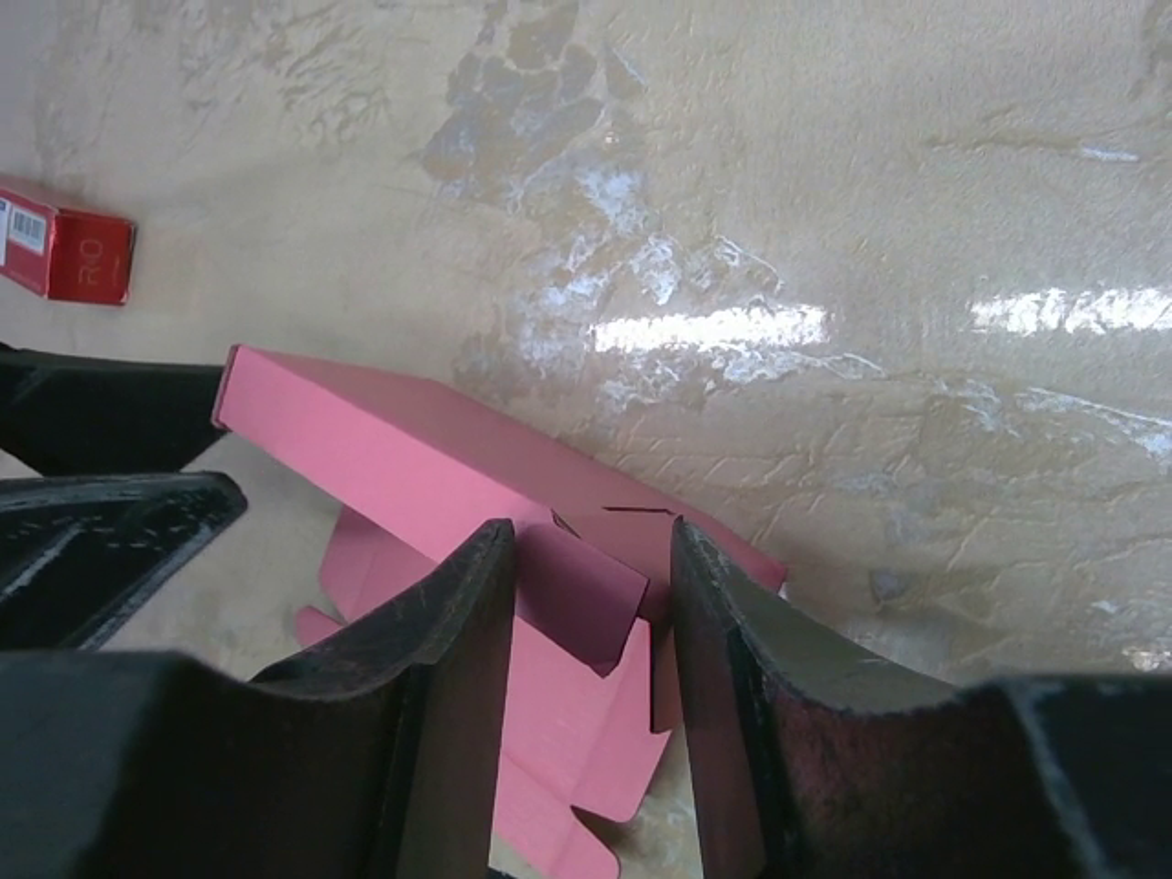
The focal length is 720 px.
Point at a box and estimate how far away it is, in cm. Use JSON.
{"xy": [66, 251], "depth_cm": 38.0}
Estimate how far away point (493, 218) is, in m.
0.258
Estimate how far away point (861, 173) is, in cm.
18.8
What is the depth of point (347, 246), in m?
0.303
